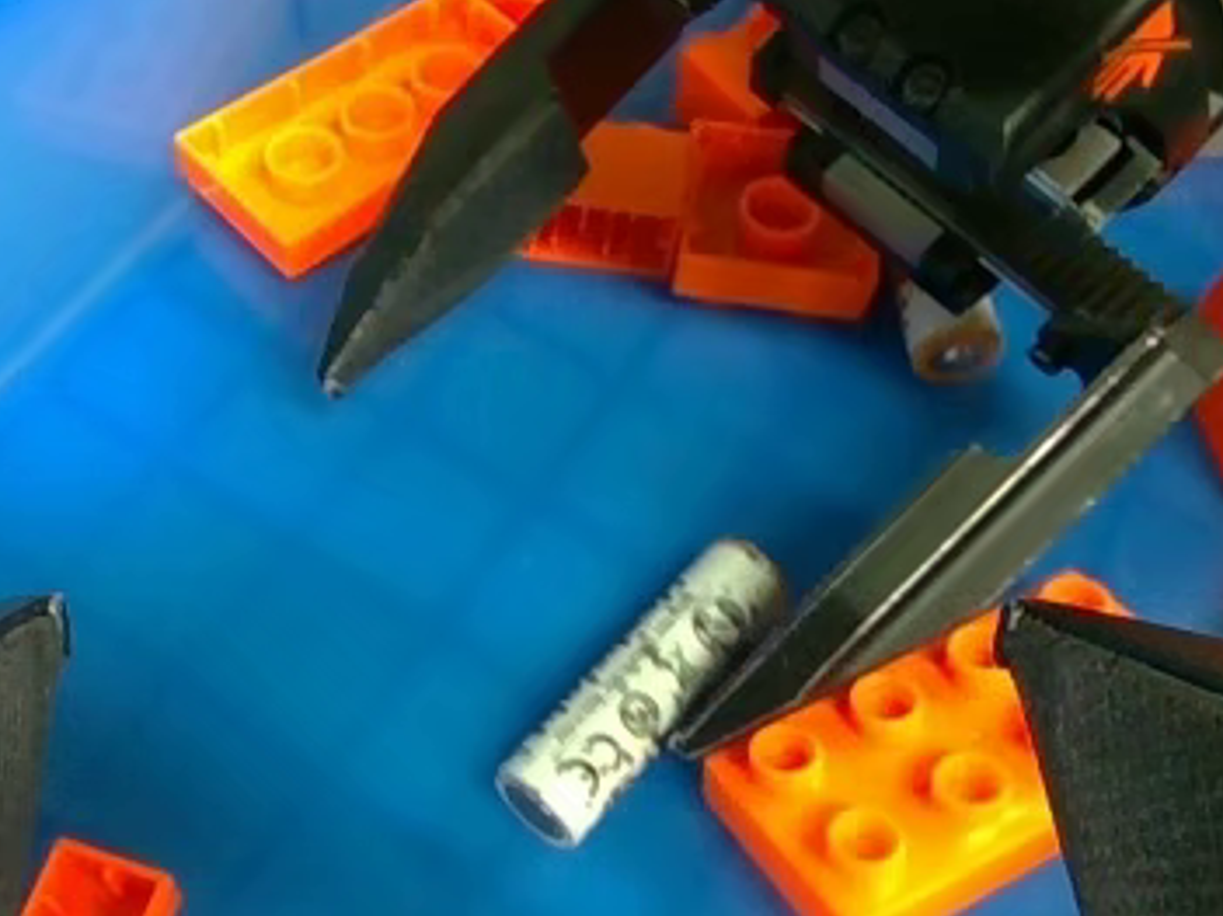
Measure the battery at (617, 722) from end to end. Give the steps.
Real size ~ 4.9 cm
Edge pixels: (524, 821), (768, 562)
Apparent size = sqrt((768 - 524)**2 + (821 - 562)**2) = 356 px
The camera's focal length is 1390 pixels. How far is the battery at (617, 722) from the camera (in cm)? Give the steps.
Depth = focal length * real size / apparent size = 1390 * 4.9 / 356 = 19.1 cm
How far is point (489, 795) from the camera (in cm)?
18.5
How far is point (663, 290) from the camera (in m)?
0.226
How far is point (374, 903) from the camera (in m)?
0.177
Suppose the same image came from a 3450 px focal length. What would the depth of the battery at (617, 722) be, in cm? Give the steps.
Depth = focal length * real size / apparent size = 3450 * 4.9 / 356 = 47.5 cm
